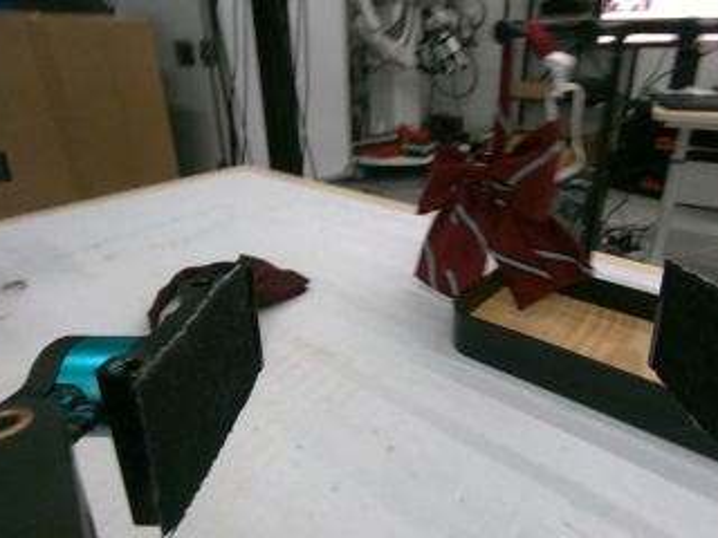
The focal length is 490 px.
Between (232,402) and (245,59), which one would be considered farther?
(245,59)

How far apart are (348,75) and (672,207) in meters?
1.771

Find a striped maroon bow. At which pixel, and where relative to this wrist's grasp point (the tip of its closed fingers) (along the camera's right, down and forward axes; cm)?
[505, 214], offset (7.4, -4.3, 19.0)

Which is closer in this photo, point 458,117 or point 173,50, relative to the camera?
point 173,50

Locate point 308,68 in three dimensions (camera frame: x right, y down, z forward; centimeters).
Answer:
(-22.9, -93.5, 229.3)

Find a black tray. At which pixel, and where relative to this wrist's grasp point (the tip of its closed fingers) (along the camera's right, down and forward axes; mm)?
(582, 337), offset (123, 35, 187)

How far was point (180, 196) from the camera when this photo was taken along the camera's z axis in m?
0.633

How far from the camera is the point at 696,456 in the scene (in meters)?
0.219

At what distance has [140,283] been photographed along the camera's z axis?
0.415m

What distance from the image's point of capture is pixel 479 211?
322 millimetres

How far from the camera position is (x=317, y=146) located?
97.65 inches

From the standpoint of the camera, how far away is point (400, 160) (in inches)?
108.83

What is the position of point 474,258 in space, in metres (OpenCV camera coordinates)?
(0.081, -0.007, 0.335)

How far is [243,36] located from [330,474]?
4.831ft

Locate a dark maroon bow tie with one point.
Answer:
[274,283]

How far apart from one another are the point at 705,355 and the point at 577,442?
177mm

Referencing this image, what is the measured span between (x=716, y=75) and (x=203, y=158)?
2.270m

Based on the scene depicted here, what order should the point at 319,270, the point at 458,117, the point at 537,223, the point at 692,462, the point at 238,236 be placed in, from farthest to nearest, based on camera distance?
the point at 458,117
the point at 238,236
the point at 319,270
the point at 537,223
the point at 692,462

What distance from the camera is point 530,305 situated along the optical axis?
13.19 inches

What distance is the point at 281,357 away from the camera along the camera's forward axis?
1.028ft
